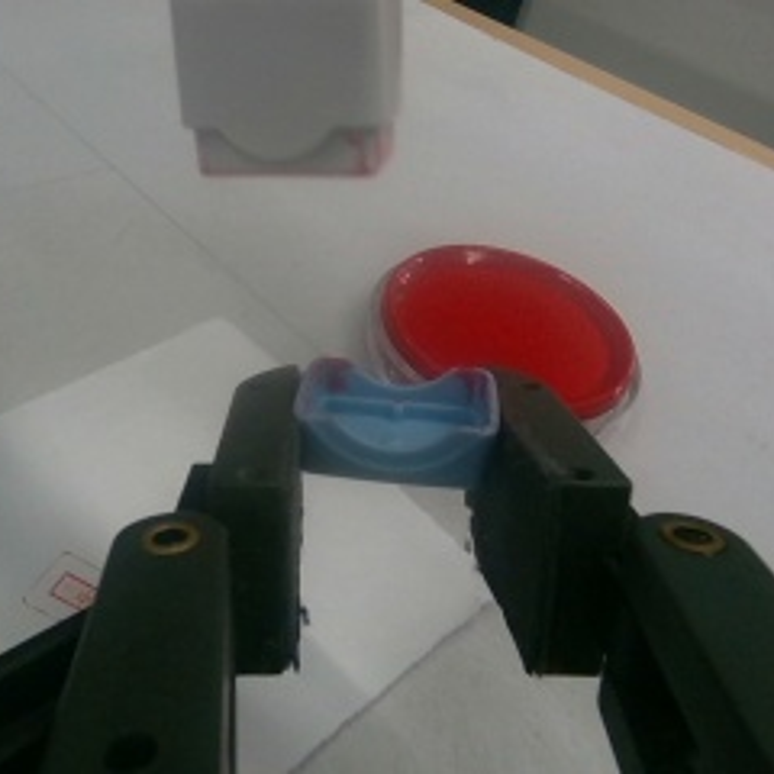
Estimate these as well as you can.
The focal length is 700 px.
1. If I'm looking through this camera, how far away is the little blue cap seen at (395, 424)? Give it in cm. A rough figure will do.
8
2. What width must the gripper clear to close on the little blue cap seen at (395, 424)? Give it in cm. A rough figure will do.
1
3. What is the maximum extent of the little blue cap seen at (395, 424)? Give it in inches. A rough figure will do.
1
